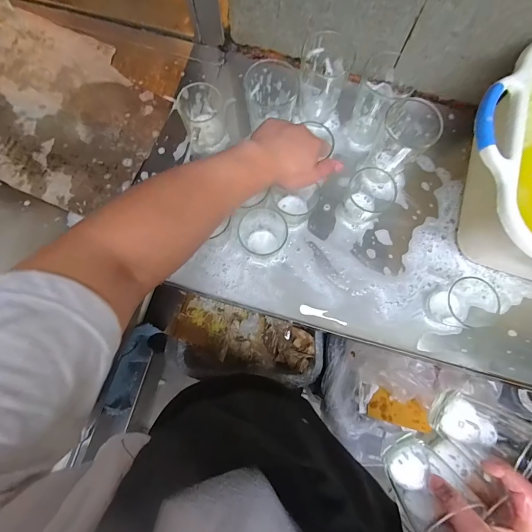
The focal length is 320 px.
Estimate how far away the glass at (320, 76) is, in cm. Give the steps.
Endpoints: (332, 30), (321, 123)
True span ~ 16.7 cm
Span in the image = sqrt((332 - 321)**2 + (123 - 30)**2) = 94 px
Distance = focal length * true span / span in the image = 320 * 16.7 / 94 = 56.9 cm
